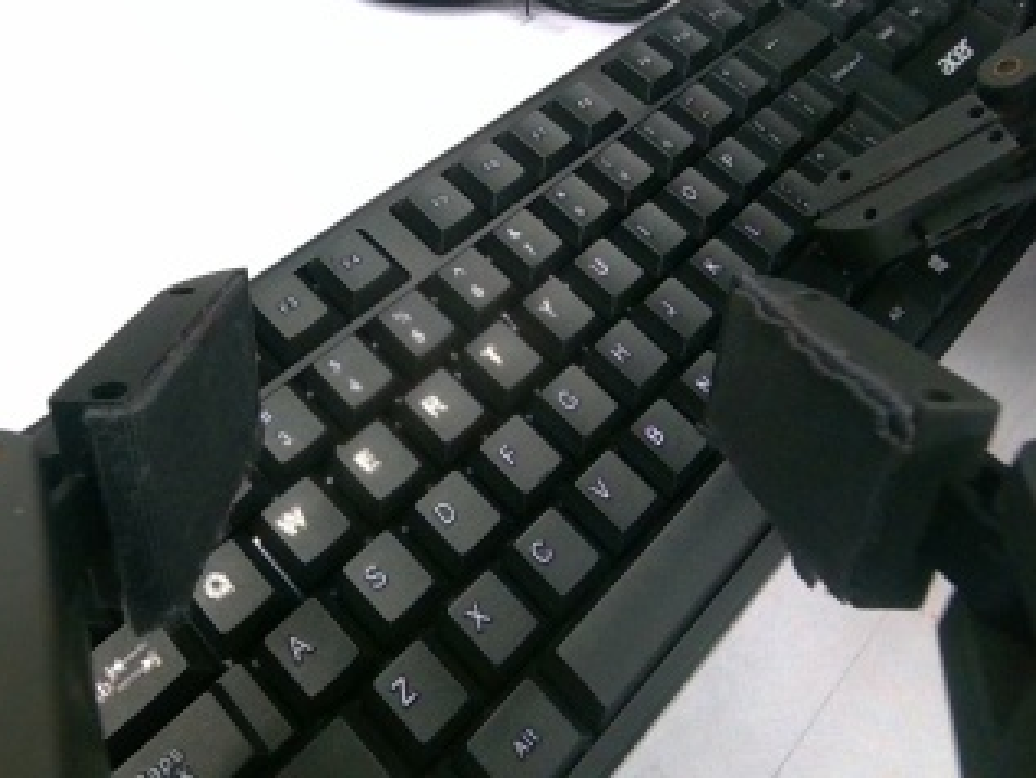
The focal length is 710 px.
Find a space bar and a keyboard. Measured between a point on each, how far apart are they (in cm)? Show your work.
Space bar: at (632, 625), depth ≈ 13.9 cm
Keyboard: at (488, 570), depth ≈ 14.0 cm
Difference in the image plane ≈ 3.0 cm
Depth difference = 14.0 - 13.9 = 0.1 cm
Distance = sqrt(difference in the image plane^2 + depth difference^2) = sqrt(3.0^2 + 0.1^2) = 3.0 cm
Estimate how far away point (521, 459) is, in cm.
15.0
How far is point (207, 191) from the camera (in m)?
0.199
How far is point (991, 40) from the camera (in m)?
0.240
